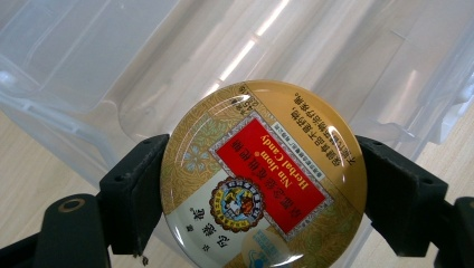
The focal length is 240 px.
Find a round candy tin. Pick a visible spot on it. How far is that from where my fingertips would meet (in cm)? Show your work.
Where the fingertips would meet: pixel (257, 150), depth ~ 11.4 cm
Round candy tin: pixel (264, 180), depth ~ 7.6 cm
Forward = object depth - fingertip depth = 7.6 - 11.4 = -3.8 cm
Right of the fingertips ~ -0.1 cm
Down from the fingertips ~ 0.7 cm
Total distance = sqrt(forward**2 + right**2 + down**2) = sqrt((-3.8)**2 + (-0.1)**2 + 0.7**2) = 3.9 cm
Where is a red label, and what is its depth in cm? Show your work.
Position in the image: (252, 153)
Edges: (235, 135), (305, 216)
Span in the image = sqrt((305 - 235)**2 + (216 - 135)**2) = 107 px
True span ~ 3.4 cm
Depth = focal length * true span / span in the image = 240 * 3.4 / 107 = 7.6 cm
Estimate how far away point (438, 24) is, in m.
0.215
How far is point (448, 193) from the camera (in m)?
0.197
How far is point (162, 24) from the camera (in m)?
0.224
